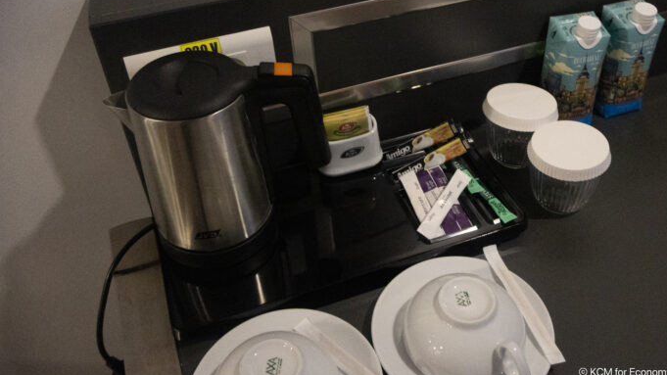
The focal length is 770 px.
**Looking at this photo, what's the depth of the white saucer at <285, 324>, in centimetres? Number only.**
71.5

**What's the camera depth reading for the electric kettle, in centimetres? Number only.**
68.6

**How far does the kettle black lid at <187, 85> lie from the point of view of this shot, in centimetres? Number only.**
67.9

